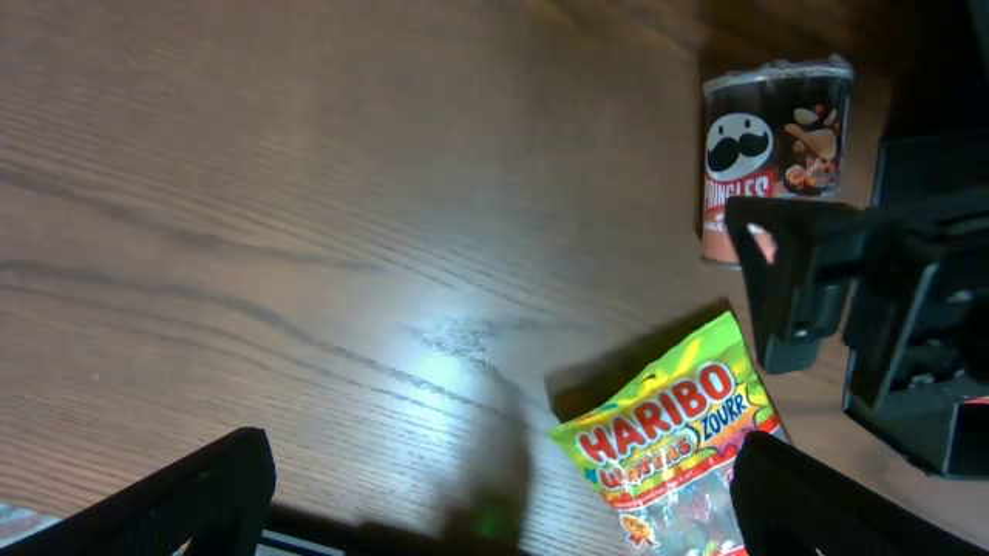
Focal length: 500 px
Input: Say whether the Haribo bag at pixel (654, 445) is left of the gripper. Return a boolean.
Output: false
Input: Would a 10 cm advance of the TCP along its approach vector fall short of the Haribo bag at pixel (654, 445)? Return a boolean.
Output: true
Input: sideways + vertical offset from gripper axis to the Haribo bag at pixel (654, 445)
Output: right by 10.2 cm and down by 16.8 cm
